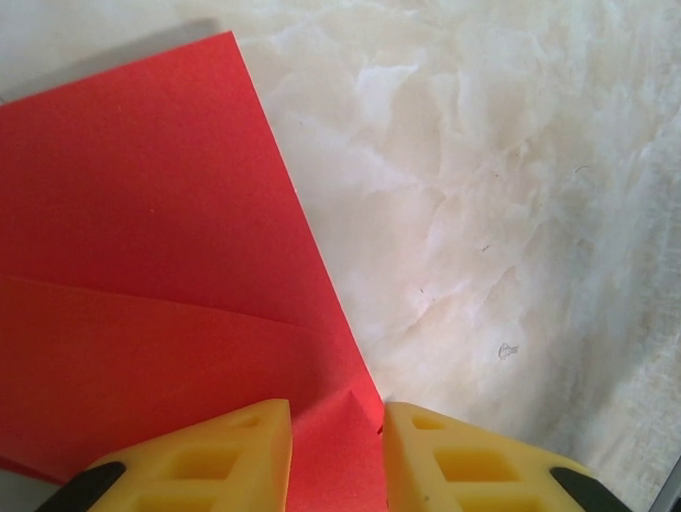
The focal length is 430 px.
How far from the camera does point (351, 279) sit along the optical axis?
0.338ft

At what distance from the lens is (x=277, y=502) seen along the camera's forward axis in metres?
0.080

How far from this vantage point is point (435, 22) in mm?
111

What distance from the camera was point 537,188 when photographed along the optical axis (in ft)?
0.512

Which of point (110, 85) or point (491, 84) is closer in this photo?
point (110, 85)

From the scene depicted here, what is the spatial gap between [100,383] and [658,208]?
0.296 meters

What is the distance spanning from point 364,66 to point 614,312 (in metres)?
0.202

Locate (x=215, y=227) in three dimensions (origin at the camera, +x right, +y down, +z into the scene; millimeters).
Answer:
(-22, -5, 76)

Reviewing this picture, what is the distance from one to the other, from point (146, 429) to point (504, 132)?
0.128 m

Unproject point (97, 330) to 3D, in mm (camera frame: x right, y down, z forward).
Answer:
(-38, 12, 67)

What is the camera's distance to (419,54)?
10.9 centimetres

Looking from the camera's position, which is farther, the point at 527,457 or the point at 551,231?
the point at 551,231

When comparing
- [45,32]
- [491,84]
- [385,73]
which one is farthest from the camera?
[491,84]

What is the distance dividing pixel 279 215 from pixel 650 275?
26.6 cm

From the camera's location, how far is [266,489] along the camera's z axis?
0.067 metres

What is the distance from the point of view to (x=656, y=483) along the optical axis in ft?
1.128

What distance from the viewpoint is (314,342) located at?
0.304 ft

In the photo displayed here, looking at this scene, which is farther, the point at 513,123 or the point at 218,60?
the point at 513,123

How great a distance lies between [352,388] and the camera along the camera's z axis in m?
0.101

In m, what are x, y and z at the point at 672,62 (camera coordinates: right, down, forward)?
(0.180, -0.105, 0.236)

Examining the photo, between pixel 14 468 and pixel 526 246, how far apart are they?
0.500 feet

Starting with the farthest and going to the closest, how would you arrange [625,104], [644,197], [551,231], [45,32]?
[644,197] → [625,104] → [551,231] → [45,32]

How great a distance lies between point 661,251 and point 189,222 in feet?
0.975
